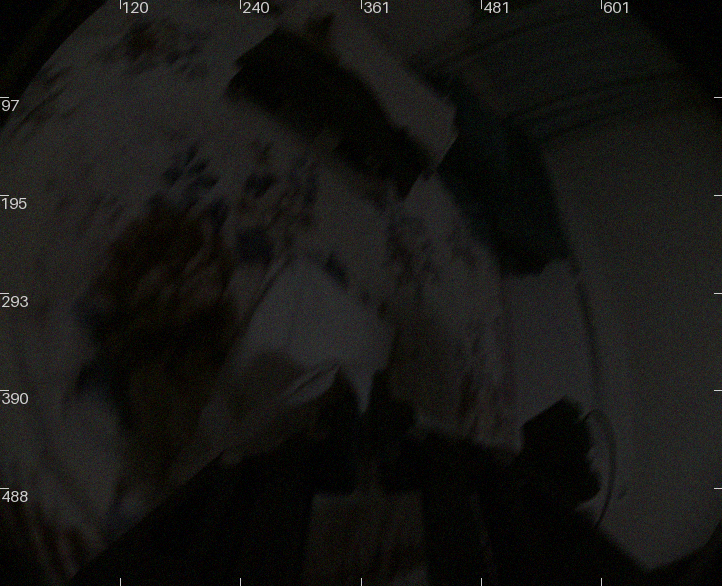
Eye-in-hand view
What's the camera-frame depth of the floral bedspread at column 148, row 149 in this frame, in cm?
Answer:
19.0 centimeters
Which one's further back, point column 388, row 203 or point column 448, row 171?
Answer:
point column 448, row 171
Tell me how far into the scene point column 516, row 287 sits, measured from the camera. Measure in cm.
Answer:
105.7 centimeters
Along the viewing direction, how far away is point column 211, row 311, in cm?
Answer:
22.9 centimeters
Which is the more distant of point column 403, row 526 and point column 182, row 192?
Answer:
point column 403, row 526
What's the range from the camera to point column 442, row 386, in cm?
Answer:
49.9 centimeters
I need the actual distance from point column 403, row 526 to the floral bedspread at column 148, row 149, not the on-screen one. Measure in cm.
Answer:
60.1 centimeters
